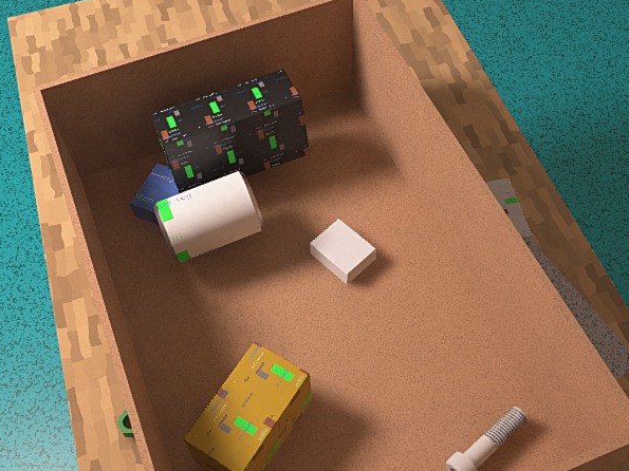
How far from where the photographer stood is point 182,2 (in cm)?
120.6

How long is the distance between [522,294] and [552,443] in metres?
0.167

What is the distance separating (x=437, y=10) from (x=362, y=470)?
0.699 meters

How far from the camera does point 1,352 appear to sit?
1.634m

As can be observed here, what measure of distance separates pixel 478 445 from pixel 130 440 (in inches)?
14.34

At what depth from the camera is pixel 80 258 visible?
96.4cm

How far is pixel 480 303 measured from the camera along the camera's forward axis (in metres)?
0.908

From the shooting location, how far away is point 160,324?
2.982ft

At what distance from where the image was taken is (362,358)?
0.881 m

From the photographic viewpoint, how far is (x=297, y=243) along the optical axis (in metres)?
0.964

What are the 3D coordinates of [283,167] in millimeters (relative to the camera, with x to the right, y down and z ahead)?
(-40, -89, 1027)

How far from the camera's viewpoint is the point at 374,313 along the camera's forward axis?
35.85 inches

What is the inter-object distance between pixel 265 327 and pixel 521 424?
11.68 inches

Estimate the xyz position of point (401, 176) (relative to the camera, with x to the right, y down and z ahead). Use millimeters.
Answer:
(111, -75, 1014)

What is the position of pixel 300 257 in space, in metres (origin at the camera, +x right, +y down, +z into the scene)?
(-0.017, 0.026, 0.953)

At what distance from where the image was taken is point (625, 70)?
201.4 cm
